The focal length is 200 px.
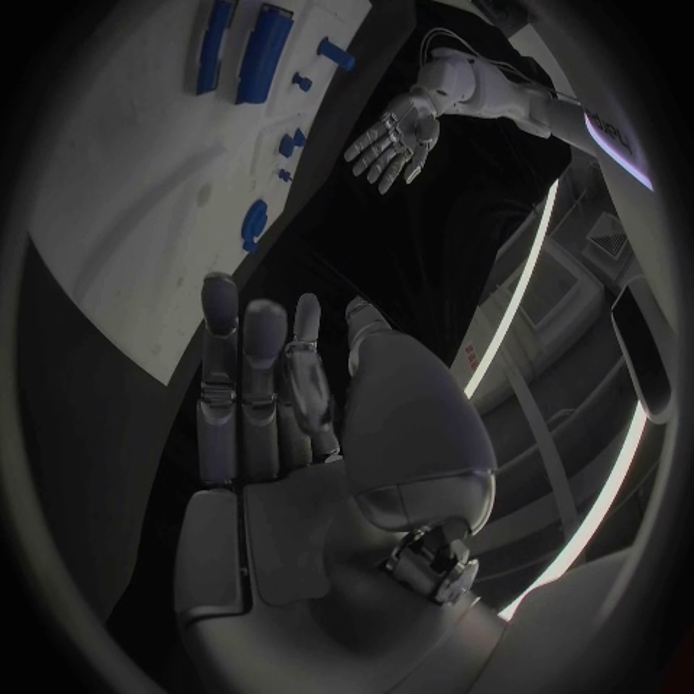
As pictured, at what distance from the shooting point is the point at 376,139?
274mm

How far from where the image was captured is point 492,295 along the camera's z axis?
85.02 inches

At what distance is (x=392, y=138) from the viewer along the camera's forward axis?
0.881ft

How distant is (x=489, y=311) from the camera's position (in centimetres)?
216.2

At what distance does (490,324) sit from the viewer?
2109mm
